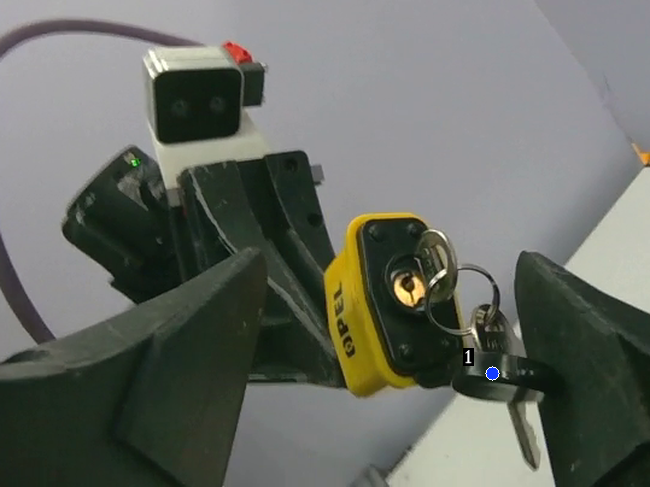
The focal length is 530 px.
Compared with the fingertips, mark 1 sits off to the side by 2.3 cm right.
